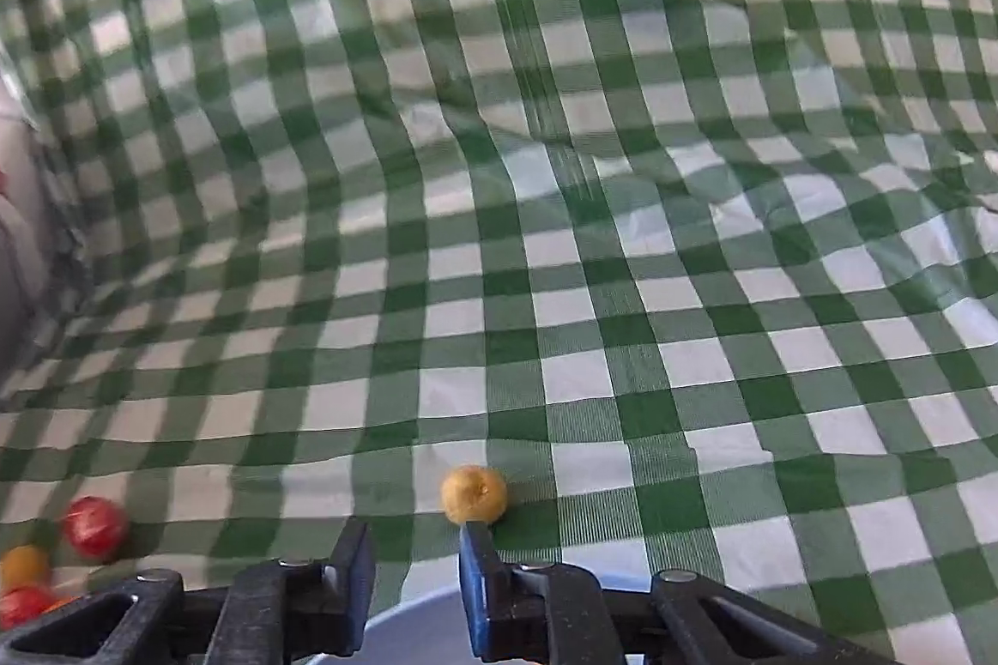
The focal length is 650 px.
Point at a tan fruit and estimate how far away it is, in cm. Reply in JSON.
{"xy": [474, 492], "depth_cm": 25.6}
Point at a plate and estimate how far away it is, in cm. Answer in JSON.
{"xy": [426, 646], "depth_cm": 20.3}
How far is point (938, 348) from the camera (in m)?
0.26
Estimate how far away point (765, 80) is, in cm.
38.8
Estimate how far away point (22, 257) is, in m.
0.42
